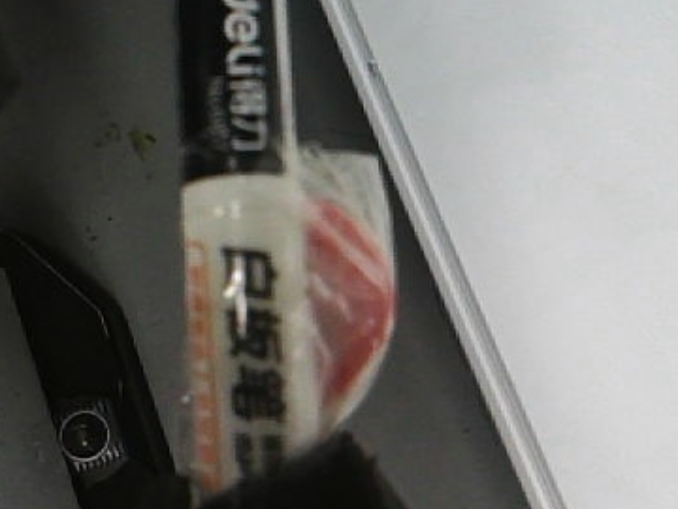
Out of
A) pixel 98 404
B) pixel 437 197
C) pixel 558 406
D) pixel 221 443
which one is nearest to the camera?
pixel 221 443

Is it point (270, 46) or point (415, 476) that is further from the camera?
point (415, 476)

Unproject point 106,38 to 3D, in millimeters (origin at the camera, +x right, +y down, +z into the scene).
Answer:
(-302, -280, 1196)

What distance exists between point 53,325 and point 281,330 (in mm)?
898

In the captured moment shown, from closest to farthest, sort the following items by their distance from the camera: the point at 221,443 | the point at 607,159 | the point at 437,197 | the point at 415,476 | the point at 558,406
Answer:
the point at 221,443 < the point at 607,159 < the point at 558,406 < the point at 437,197 < the point at 415,476

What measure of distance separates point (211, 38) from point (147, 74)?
43.91 inches

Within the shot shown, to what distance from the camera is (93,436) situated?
2.949 ft

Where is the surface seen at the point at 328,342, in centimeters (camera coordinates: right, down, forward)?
(-0.1, 1.2, 12.3)

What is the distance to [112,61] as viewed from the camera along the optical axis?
1.19m

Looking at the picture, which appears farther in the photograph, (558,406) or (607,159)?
(558,406)

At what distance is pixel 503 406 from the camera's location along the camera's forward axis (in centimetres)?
43.3

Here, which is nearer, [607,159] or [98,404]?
[607,159]

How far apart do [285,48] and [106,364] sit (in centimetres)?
90.9

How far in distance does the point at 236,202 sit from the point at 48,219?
1.07m

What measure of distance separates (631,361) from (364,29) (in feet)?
0.66

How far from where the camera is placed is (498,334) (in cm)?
43.2

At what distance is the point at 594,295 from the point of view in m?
0.40

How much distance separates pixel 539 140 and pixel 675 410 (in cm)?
12.2

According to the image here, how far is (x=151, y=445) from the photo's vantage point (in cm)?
102.7

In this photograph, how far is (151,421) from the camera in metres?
1.05

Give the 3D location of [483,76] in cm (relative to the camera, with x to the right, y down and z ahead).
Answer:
(6.3, -7.8, 42.2)

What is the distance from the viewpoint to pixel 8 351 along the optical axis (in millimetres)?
841

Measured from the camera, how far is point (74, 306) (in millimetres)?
999
